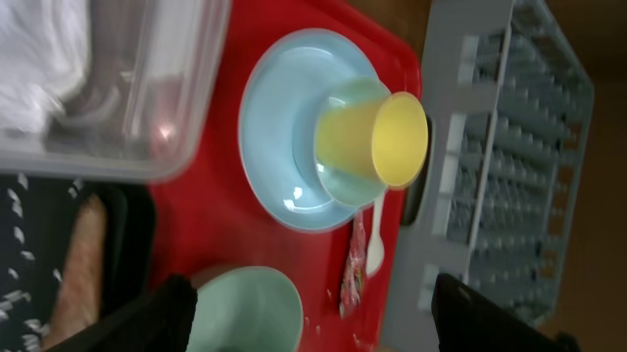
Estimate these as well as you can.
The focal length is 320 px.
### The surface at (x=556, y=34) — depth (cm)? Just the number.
47.0

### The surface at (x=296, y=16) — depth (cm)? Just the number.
28.4

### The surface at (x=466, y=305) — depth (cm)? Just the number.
7.3

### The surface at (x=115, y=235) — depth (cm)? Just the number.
21.2

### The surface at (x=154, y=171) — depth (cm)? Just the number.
14.0

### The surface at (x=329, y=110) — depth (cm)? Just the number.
26.6

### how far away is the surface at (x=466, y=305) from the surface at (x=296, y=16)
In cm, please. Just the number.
27.8

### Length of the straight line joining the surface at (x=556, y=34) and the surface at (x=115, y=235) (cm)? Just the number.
61.5

